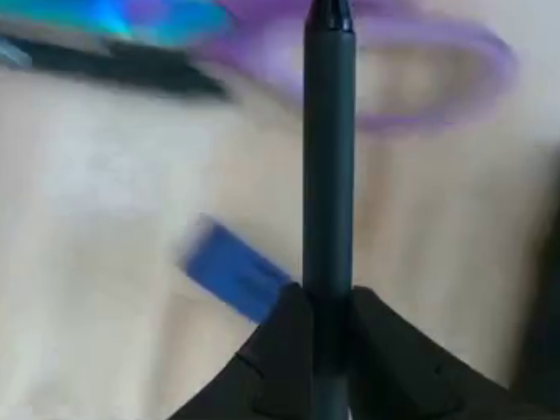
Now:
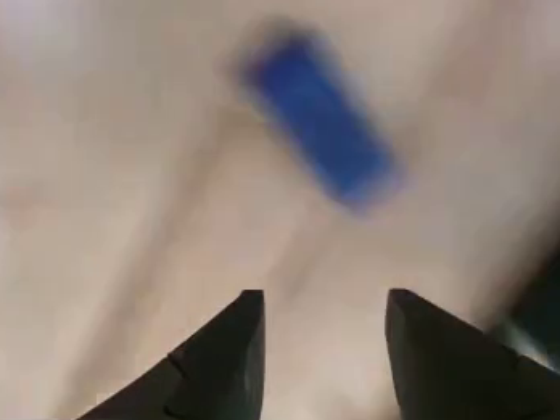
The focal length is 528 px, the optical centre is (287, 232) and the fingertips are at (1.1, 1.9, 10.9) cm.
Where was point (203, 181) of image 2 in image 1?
[181, 327]
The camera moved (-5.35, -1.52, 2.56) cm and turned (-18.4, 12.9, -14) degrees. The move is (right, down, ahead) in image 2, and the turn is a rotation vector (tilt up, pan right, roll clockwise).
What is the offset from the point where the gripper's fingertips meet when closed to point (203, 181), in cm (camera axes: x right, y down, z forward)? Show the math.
Match in image 1: (181, 327)
Lens distortion: small
Corrected for the turn = (181, 327) rotated by (18.4, -12.9, 14) degrees = (49, 111)
Parallax in x = 49 - 203 = -154 px
Pixels from centre = 49 - 287 = -238 px
Depth = (focal length * move right - pixels from centre * move ahead) / parallax = (528 * (-5.35) - (-238) * 2.56) / (-154) = (-2824.8 - (-609.28)) / (-154) = -2215.52 / (-154) = 14.4 cm
Right of the camera = (x - centre x) * depth / focal length = (203 - 287) * 14.4 / 528 = -2.3 cm
Down from the camera = (y - centre y) * depth / focal length = (181 - 232) * 14.4 / 528 = -1.4 cm
Offset = (right, down, depth) - fingertips = (-2.3, -1.4, 14.4) - (1.1, 1.9, 10.9) = (-3.4, -3.3, 3.5) cm
If I closed now, would that point be between the fingertips? no
